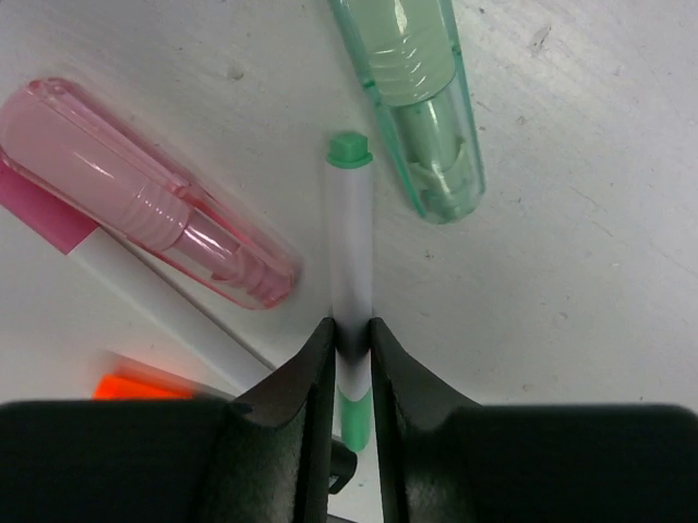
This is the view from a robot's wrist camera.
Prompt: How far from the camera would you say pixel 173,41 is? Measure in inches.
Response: 4.1

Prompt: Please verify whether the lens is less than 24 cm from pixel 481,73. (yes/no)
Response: yes

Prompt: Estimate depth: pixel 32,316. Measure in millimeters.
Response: 143

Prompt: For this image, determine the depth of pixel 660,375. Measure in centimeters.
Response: 16.9

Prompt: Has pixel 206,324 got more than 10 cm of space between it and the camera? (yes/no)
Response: yes

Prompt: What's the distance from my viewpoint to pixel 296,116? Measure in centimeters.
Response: 11.4

